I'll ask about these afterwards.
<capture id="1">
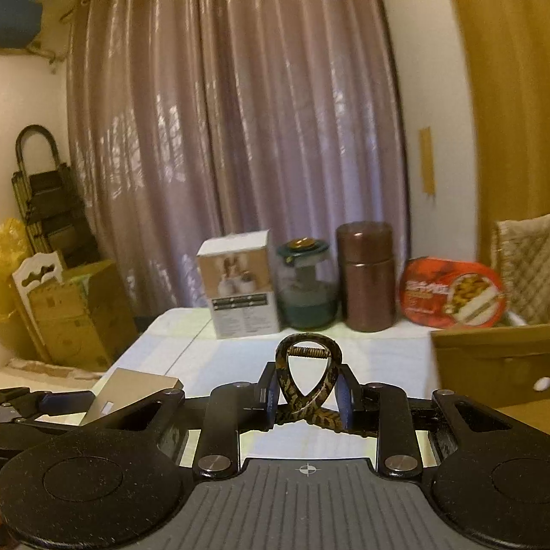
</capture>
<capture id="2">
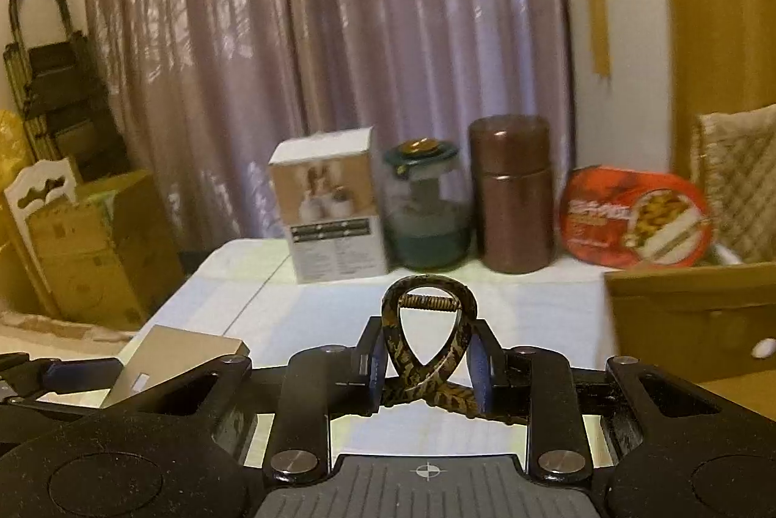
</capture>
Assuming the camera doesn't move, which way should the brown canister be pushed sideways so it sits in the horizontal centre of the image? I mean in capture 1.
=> left
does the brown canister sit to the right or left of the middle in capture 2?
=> right
